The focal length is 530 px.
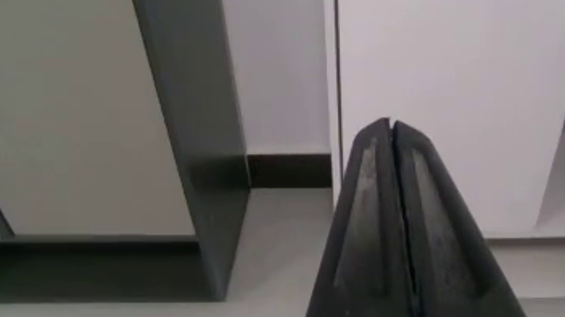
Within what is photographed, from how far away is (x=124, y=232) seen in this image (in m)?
0.57

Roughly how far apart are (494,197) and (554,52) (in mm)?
156

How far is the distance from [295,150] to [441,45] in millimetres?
369

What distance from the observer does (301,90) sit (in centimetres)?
69.8

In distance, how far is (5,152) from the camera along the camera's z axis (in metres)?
0.52

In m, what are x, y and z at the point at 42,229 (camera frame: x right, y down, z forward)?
(-0.245, 0.074, 0.579)

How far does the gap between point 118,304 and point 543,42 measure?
0.54m

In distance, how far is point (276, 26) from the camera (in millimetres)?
651

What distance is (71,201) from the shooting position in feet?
1.81

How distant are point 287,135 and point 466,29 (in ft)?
1.24

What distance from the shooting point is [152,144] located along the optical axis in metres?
0.50

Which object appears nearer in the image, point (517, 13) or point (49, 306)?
point (517, 13)

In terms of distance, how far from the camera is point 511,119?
0.44 m

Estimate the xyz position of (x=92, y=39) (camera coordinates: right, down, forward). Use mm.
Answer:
(-149, -94, 440)

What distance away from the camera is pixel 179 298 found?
63.7 cm

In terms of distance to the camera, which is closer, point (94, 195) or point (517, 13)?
point (517, 13)

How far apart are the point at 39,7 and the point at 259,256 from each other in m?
0.39

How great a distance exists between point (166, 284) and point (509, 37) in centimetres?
47.1

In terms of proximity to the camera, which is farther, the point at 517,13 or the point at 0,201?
the point at 0,201

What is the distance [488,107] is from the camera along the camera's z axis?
0.44 metres

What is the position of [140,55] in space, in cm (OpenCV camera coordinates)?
(-11.3, -8.3, 44.5)
